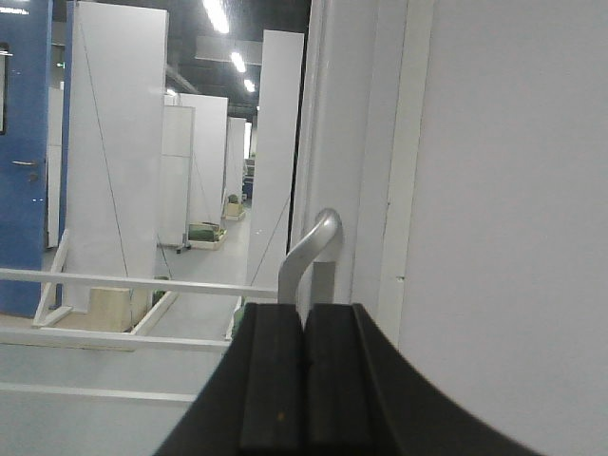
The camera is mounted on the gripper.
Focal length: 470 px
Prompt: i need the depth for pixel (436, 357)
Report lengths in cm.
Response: About 54.6 centimetres.

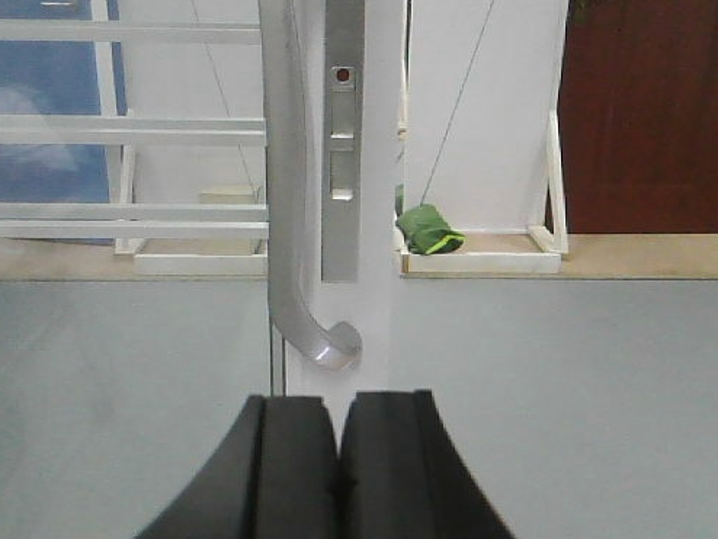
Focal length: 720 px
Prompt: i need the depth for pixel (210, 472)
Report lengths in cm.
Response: About 9.4 centimetres.

